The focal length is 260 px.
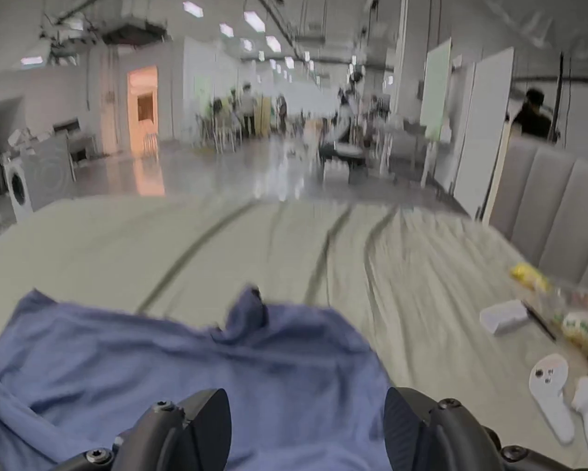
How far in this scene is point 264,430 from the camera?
0.716 ft

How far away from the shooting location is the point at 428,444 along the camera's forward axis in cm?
5.6

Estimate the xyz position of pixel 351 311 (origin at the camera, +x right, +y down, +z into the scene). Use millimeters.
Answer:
(89, 117, 393)

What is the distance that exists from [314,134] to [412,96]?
8.498ft

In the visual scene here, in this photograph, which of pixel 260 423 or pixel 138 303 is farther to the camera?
pixel 138 303

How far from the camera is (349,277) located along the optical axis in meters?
0.478

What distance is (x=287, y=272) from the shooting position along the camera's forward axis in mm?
484

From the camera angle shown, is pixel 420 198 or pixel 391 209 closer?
pixel 391 209

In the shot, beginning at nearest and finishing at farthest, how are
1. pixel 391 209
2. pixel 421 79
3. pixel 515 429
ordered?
pixel 515 429
pixel 391 209
pixel 421 79

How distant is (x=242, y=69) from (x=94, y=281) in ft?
24.777

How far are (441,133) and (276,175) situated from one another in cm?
229.3

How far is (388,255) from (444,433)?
1.741 feet

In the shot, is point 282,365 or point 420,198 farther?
point 420,198

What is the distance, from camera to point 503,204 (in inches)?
28.38

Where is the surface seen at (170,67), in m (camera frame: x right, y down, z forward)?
(-3.211, -4.481, 5.633)

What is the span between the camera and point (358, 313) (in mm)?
388

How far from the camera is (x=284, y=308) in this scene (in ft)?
1.161

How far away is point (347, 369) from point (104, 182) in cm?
505.1

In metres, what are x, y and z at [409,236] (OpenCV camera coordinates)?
(0.308, -0.005, 0.662)

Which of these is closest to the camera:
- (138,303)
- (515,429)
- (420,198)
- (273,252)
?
(515,429)

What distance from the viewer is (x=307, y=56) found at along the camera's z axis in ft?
19.946

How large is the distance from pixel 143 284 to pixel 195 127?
693.3 cm

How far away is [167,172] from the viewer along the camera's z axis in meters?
4.035
